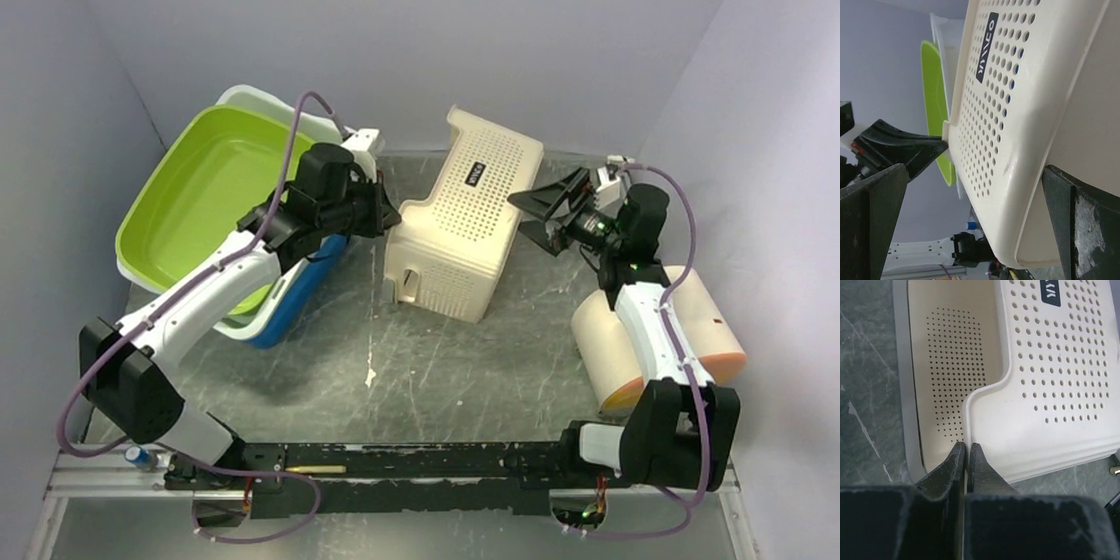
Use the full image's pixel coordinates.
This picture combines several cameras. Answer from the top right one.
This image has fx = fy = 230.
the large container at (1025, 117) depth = 13.2cm
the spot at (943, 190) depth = 94.5cm
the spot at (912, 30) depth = 83.6cm
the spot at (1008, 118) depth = 15.4cm
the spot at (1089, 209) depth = 8.7cm
